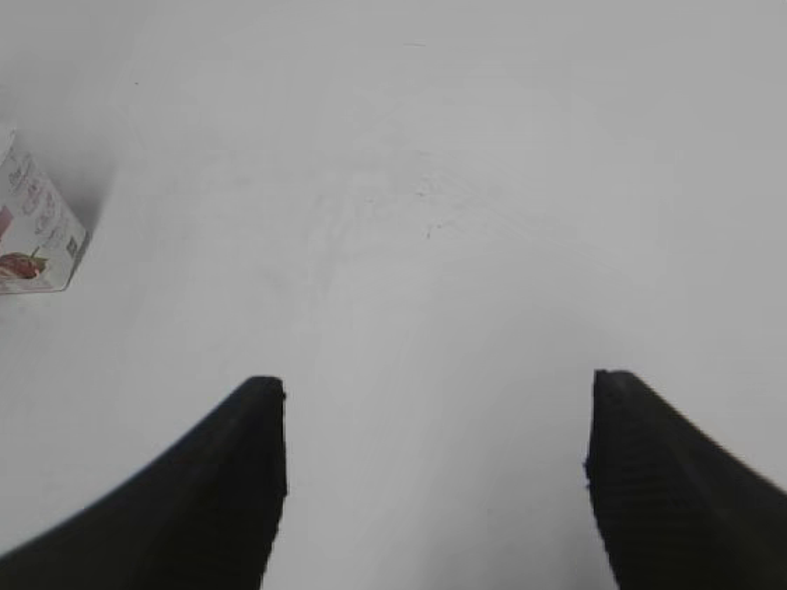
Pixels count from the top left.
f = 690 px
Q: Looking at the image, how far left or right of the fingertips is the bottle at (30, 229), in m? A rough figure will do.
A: left: 0.23
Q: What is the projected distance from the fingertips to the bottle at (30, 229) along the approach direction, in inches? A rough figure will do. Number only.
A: 11
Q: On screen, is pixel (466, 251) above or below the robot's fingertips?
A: above
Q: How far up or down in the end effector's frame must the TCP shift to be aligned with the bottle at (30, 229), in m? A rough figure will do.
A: down: 0.07
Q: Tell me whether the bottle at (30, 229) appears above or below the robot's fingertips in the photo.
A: above
